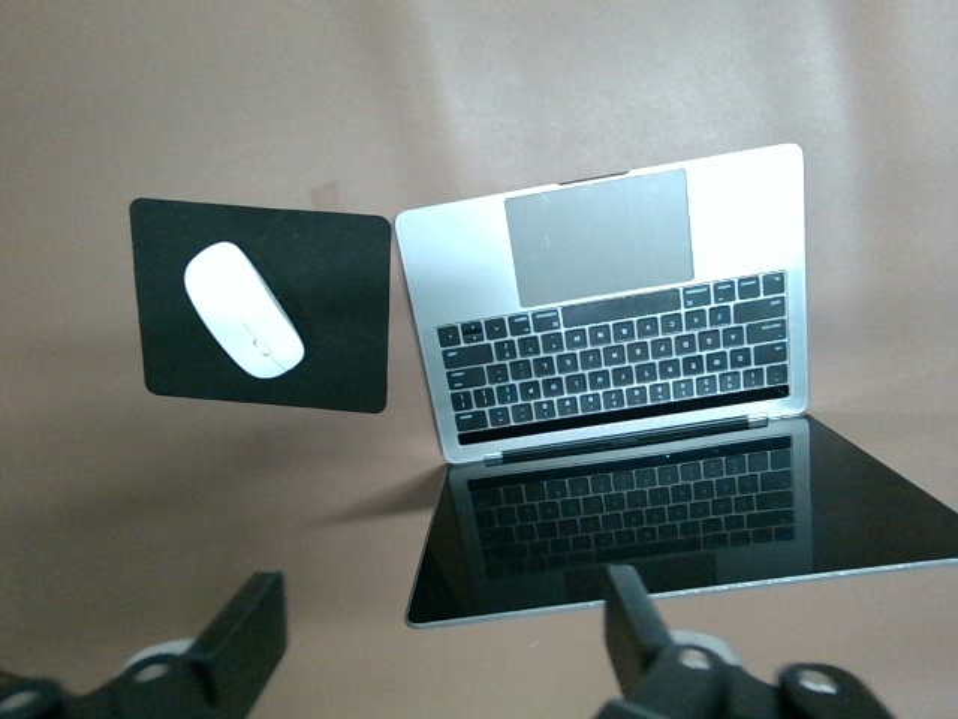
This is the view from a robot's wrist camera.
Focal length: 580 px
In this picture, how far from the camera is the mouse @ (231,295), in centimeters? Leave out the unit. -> 44.3
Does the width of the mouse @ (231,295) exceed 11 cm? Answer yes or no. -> no
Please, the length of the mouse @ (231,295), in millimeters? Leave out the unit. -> 110
